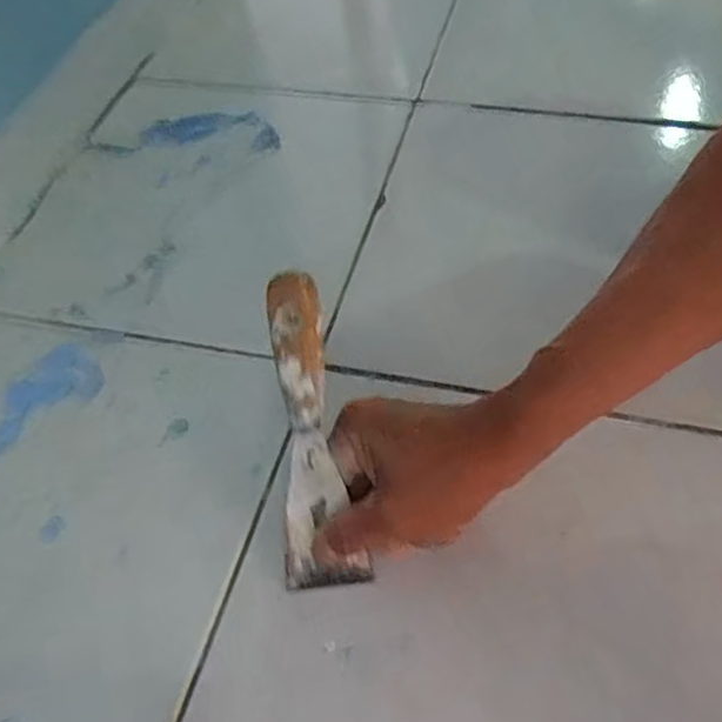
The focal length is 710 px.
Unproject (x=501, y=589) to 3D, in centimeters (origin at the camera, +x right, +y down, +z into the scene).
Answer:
(7.8, 12.5, 39.7)

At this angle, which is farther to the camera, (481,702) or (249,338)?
(249,338)

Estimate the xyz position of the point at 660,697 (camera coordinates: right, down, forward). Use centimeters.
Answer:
(15.0, 16.8, 35.9)

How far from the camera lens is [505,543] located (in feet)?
1.340

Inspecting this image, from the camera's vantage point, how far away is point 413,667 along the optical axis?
0.380 metres

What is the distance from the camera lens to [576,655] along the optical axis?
0.376 meters

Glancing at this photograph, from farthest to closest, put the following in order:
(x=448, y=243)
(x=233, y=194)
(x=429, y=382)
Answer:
(x=233, y=194)
(x=448, y=243)
(x=429, y=382)

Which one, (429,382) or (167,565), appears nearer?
(167,565)

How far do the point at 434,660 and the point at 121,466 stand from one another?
225 mm

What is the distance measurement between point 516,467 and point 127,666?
0.224m

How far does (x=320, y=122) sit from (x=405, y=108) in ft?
0.261

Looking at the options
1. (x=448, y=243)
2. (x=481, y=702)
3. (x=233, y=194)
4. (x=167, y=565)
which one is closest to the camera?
(x=481, y=702)

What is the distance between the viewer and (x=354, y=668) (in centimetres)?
38.0

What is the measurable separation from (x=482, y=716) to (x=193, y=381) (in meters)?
0.271

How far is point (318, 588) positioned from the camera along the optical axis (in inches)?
15.88

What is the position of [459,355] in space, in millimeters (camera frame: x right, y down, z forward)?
(67, -4, 481)

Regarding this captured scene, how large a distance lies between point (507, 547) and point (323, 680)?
0.119 m

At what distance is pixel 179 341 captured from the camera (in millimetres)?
518

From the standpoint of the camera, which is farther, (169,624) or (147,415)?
(147,415)

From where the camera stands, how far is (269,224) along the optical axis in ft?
1.930

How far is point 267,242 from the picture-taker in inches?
22.45

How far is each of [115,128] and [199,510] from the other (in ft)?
1.300

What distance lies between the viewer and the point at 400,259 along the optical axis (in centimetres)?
52.3
